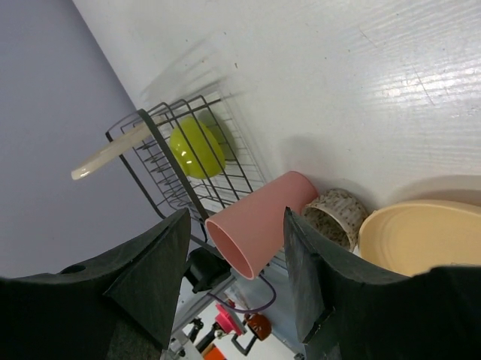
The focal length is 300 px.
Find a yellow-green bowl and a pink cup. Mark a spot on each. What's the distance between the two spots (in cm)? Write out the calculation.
Yellow-green bowl: at (184, 155), depth: about 44.9 cm
Pink cup: at (246, 232), depth: about 31.9 cm
Offset in the image plane: about 13.2 cm
Depth offset = 44.9 - 31.9 = 13.0 cm
Straight-line distance = sqrt(offset in the image plane^2 + depth offset^2) = sqrt(13.2^2 + 13.0^2) = 18.5 cm
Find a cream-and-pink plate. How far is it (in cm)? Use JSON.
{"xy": [408, 238], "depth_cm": 28.6}
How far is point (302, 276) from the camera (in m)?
0.095
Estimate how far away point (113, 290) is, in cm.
6.4
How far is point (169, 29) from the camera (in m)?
0.425
